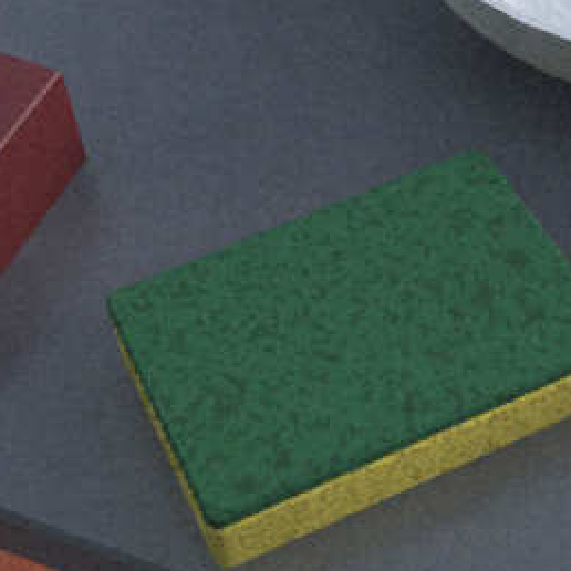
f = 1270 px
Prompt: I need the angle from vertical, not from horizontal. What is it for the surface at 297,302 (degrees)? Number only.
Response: 90

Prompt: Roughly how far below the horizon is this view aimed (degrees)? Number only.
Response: 54

